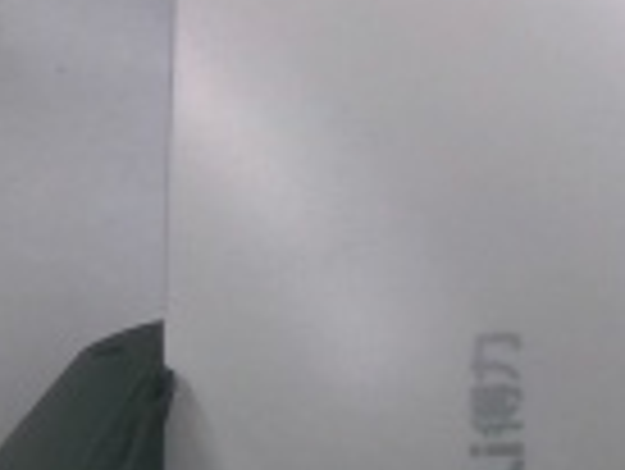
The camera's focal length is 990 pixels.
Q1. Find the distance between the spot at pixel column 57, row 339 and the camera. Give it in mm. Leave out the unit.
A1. 197

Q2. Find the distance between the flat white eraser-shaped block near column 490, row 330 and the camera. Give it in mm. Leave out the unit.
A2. 86

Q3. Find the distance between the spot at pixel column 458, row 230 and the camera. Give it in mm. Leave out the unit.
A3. 89

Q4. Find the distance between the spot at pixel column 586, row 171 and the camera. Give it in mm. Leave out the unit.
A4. 89

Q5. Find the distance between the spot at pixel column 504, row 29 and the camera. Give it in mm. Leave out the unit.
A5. 93

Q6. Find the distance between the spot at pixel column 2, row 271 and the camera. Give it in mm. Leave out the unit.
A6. 205

